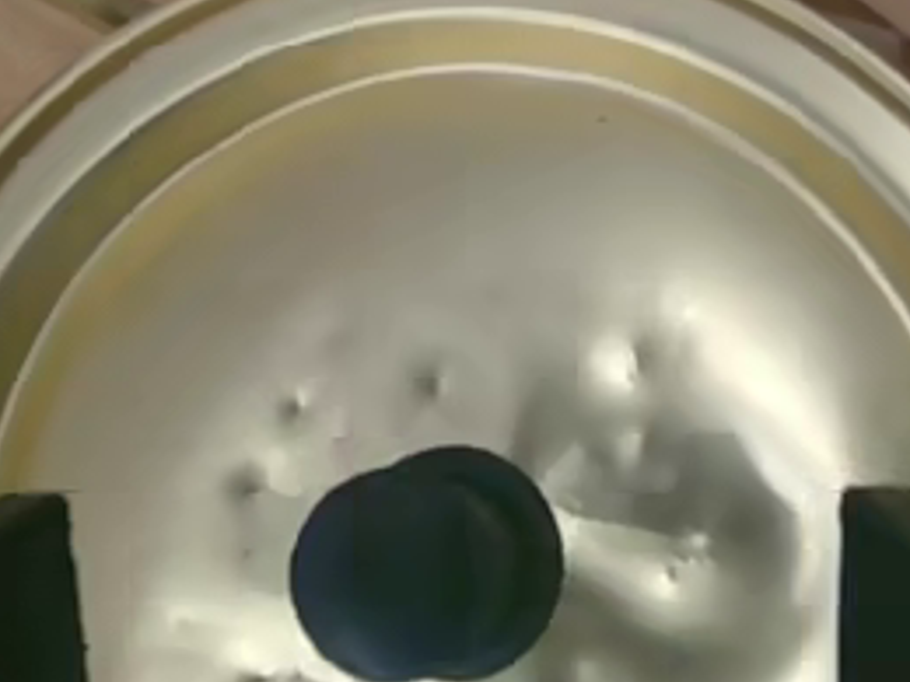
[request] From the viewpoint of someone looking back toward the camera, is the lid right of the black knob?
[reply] no
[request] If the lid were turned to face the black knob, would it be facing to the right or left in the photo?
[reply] left
